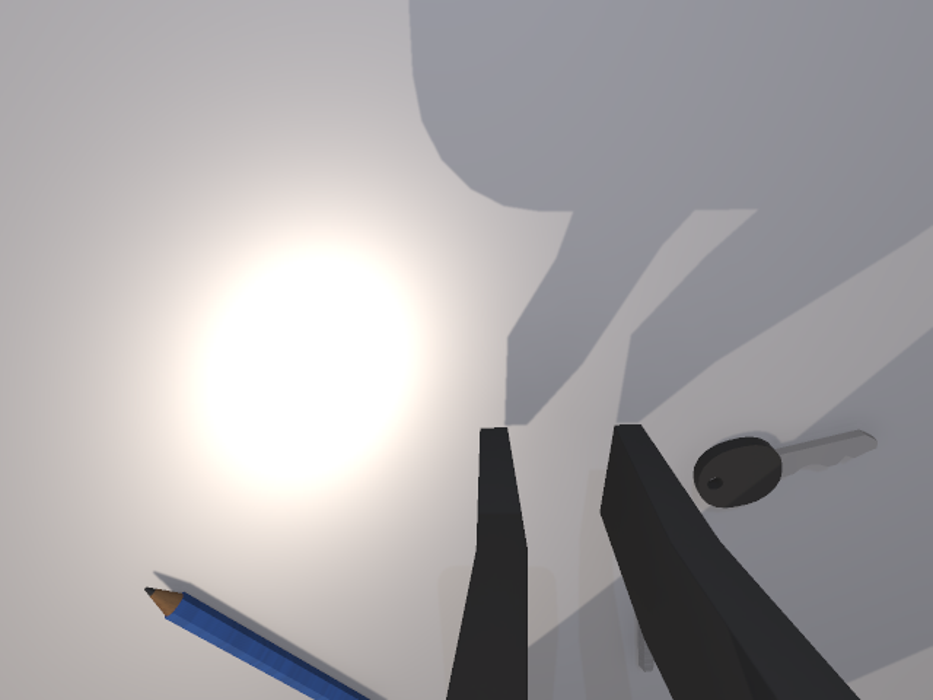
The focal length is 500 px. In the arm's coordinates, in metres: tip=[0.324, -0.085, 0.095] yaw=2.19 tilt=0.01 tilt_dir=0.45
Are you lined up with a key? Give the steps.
Key: pixel (766, 465)
Going straight down, the gripper lands at: (541, 418)
Offset right in the image ≈ 0.055 m
Offset up in the image ≈ -0.013 m
Image right, in the arm's axes = (cos(yaw), sin(yaw)) = (cos(2.19), sin(2.19)) = (-0.580, 0.814)
Image up, in the arm's axes = (-sin(yaw), cos(yaw)) = (-0.814, -0.580)
Move = offset right × image right + offset up × image up = 0.055 × (-0.580, 0.814) + (-0.013) × (-0.814, -0.580) = (-0.021, 0.052) m
Goal = tip + move = (0.324, -0.085) + (-0.021, 0.052) = (0.303, -0.033) m
Distance to move = √((-0.021)² + 0.052²) = 0.056 m
Lined up (within 0.02 m)? 0.056 ≥ 0.02, so no
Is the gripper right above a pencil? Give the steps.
Pencil: pixel (248, 646)
Going straight down, the gripper lands at: (541, 418)
Offset right in the image ≈ -0.082 m
Offset up in the image ≈ -0.077 m
Image right, in the arm's axes = (cos(yaw), sin(yaw)) = (cos(2.19), sin(2.19)) = (-0.580, 0.814)
Image up, in the arm's axes = (-sin(yaw), cos(yaw)) = (-0.814, -0.580)
Move = offset right × image right + offset up × image up = -0.082 × (-0.580, 0.814) + (-0.077) × (-0.814, -0.580) = (0.110, -0.022) m
Goal = tip + move = (0.324, -0.085) + (0.110, -0.022) = (0.434, -0.107) m
Distance to move = √(0.110² + (-0.022)²) = 0.112 m
Lined up (within 0.02 m)? 0.112 ≥ 0.02, so no
